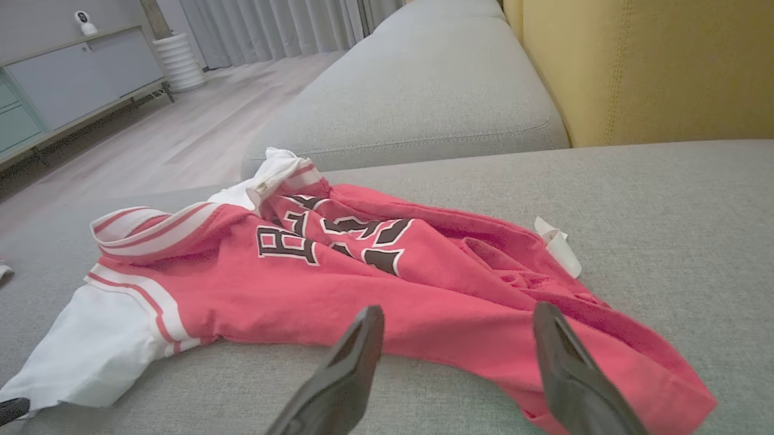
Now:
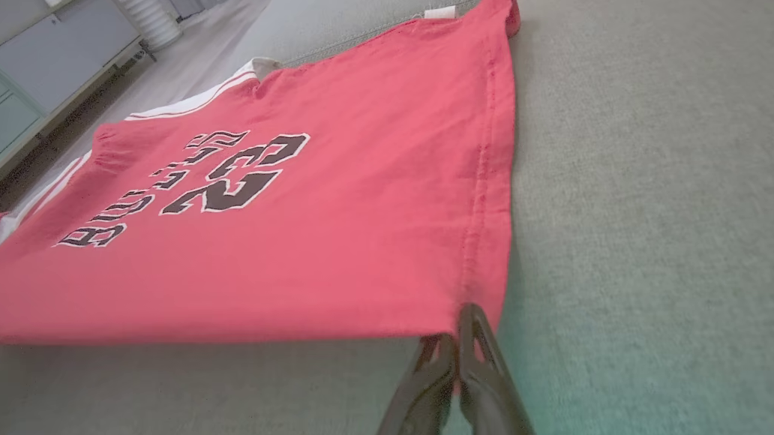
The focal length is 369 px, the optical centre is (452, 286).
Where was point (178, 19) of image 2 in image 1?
[204, 69]
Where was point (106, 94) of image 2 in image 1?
[115, 122]
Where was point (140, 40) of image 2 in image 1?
[163, 81]
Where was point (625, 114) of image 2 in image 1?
[664, 311]
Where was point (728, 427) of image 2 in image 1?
out of view
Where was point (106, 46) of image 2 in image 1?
[128, 80]
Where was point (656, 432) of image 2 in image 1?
out of view
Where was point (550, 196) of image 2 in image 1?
hidden
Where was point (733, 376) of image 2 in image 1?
out of view
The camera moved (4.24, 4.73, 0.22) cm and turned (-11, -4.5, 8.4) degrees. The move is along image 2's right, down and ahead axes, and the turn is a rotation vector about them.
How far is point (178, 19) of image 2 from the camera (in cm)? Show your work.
Match in image 1: (204, 69)
Lens distortion: too large to triangulate
Estimated depth ≈ 315.2 cm
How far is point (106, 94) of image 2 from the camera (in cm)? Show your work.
Match in image 1: (115, 122)
Lens distortion: too large to triangulate
Estimated depth ≈ 229.3 cm
